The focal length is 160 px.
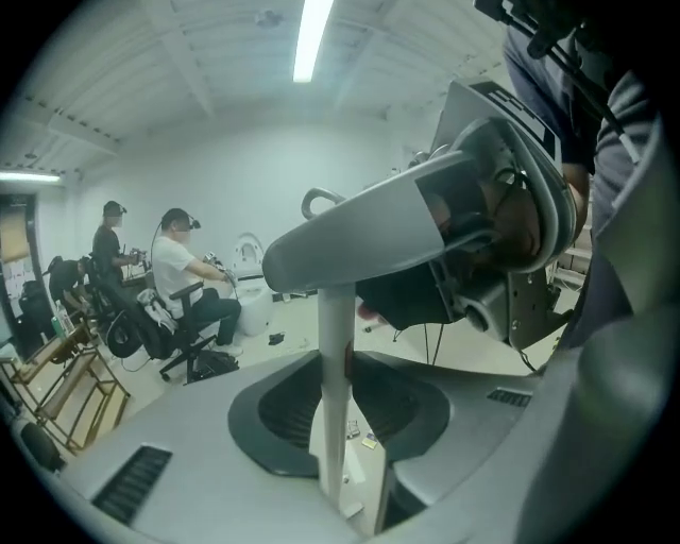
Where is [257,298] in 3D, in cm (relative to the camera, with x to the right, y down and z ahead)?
(-75.7, 30.9, 147.4)

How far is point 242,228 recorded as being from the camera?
1875 millimetres

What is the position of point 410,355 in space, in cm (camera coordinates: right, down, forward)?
(59.9, 70.2, 110.3)

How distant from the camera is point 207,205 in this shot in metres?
1.669

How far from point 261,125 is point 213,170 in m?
0.879

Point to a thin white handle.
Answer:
[337,350]

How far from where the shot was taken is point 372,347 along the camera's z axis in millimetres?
1240

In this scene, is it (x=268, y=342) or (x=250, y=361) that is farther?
(x=268, y=342)

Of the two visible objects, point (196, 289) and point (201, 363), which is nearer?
point (201, 363)

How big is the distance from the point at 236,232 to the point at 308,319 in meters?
1.429

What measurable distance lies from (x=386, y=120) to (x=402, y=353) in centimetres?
330.7

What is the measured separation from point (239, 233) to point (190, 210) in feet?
2.496

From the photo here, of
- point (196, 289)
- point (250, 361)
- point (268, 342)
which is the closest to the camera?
point (196, 289)

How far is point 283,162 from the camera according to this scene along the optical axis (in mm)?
1823

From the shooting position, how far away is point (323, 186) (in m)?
2.039

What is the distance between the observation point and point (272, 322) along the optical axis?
171.2 cm

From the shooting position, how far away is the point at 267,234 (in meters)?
1.979

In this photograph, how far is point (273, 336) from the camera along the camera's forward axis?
1.464 meters
